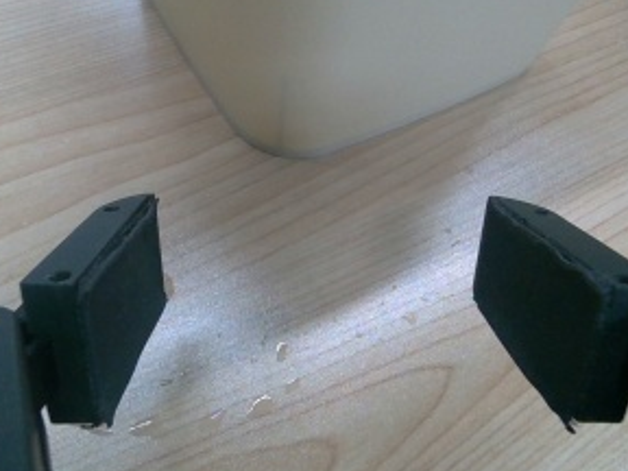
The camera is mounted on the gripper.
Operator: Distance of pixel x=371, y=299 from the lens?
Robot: 14.7 cm.
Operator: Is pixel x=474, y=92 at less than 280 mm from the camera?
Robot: Yes.
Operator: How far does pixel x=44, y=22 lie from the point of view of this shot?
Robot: 18.6 cm.
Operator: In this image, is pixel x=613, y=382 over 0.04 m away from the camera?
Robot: Yes.
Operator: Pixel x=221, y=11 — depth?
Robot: 13.8 cm.
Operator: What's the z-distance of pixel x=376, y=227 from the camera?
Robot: 15.9 cm.
